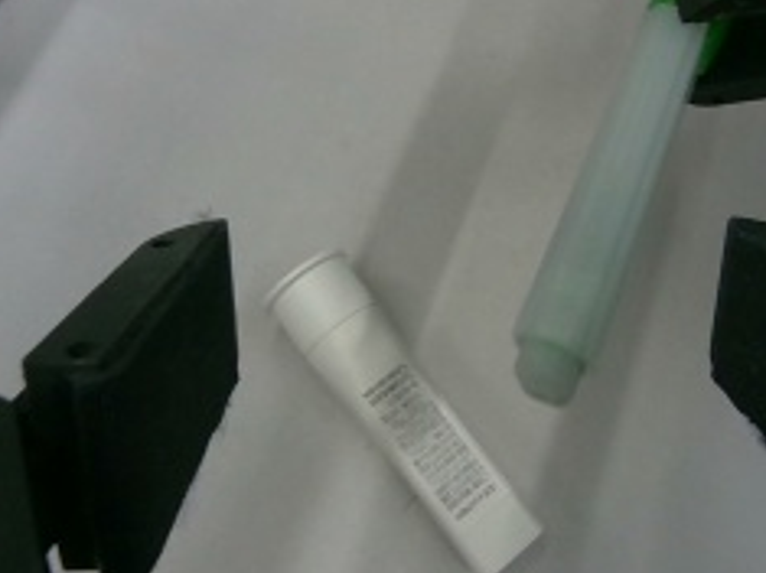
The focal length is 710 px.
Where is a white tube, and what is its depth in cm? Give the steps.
Pixel: (405, 411)
Edge pixels: (296, 272), (511, 558)
Span in the image = √((511 − 296)² + (558 − 272)²) = 358 px
Actual span ≈ 8.7 cm
Depth = focal length × actual span / span in the image = 710 × 8.7 / 358 = 17.3 cm
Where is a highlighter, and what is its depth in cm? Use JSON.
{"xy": [594, 226], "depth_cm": 12.6}
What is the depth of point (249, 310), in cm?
20.5
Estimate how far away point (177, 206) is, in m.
0.216
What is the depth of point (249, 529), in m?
0.184
